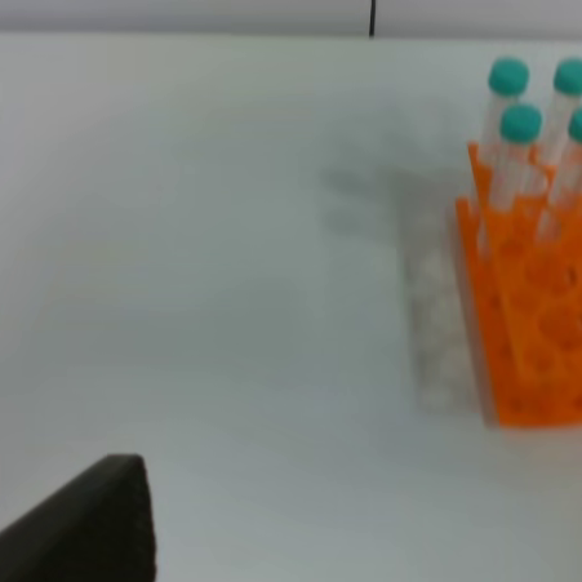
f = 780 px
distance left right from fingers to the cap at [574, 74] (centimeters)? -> 9.0 cm to the right.
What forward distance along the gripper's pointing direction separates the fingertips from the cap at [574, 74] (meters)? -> 0.331 m.
